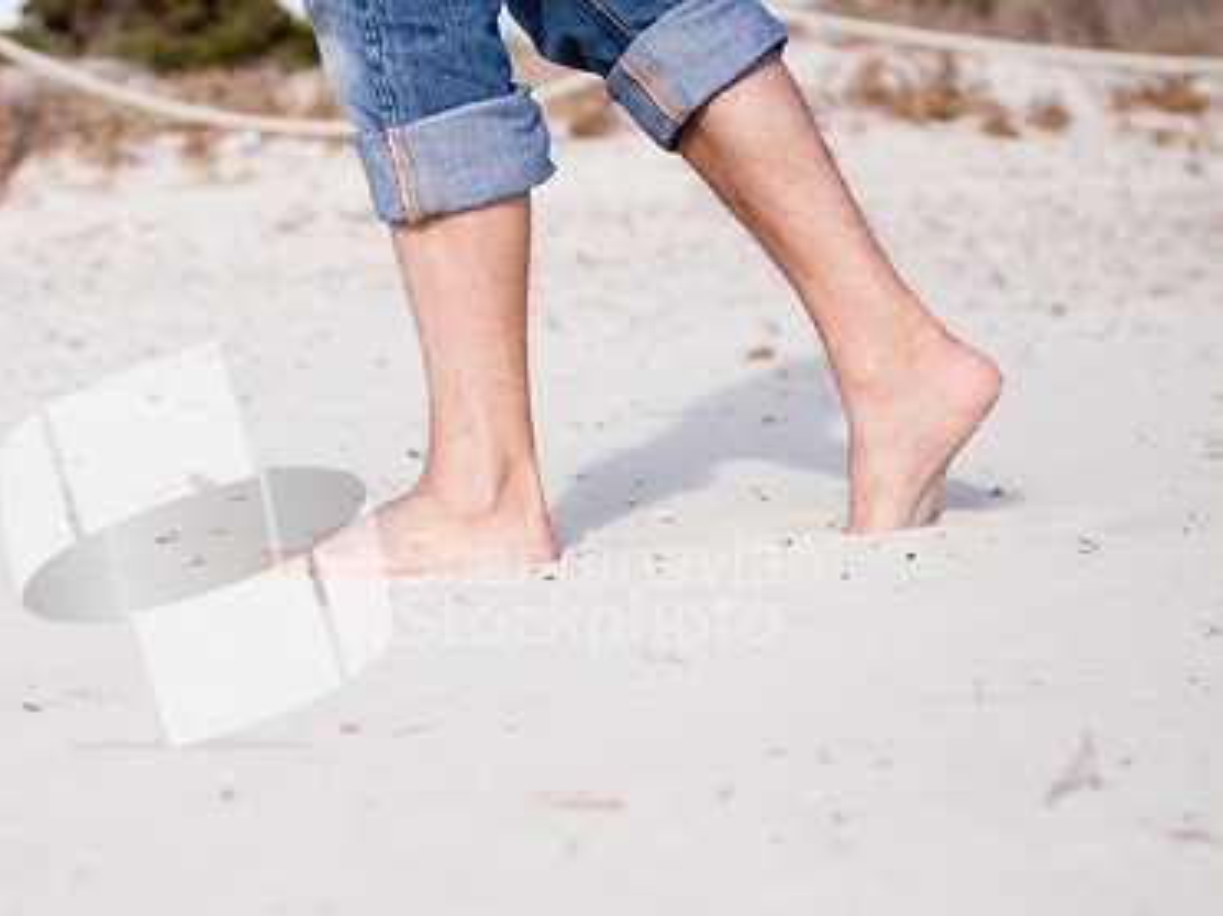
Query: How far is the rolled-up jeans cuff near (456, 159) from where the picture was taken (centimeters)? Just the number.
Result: 266.7
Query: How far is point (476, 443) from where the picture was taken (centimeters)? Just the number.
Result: 273.4
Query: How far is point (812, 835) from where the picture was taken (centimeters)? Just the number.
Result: 197.9
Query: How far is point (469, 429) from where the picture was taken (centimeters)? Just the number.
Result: 273.3
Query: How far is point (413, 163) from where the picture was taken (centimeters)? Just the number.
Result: 267.7
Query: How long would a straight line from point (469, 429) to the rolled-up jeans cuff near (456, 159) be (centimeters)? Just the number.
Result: 25.8
